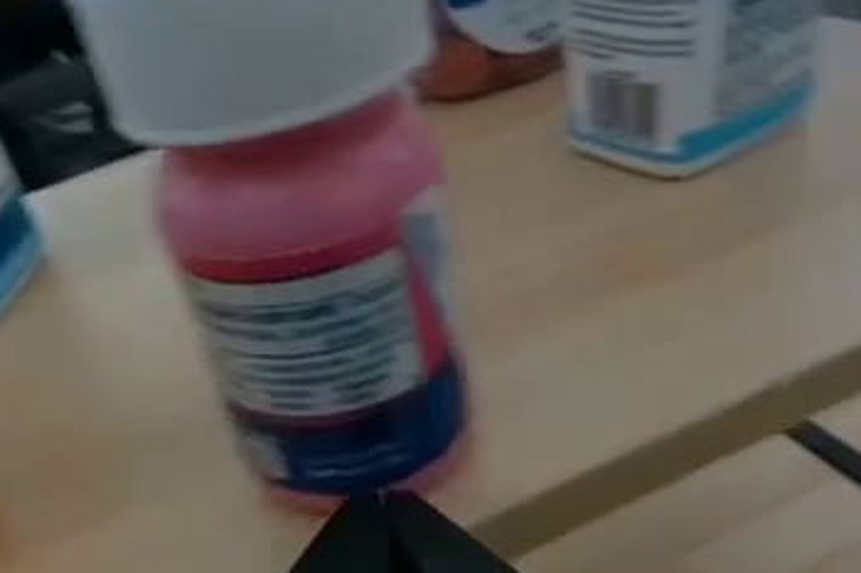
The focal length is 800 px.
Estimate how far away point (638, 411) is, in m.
0.12
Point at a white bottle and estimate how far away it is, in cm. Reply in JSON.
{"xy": [690, 33], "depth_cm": 15.3}
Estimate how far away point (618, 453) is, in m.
0.12
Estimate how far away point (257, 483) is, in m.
0.13
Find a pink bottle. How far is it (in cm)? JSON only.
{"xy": [257, 47], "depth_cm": 8.0}
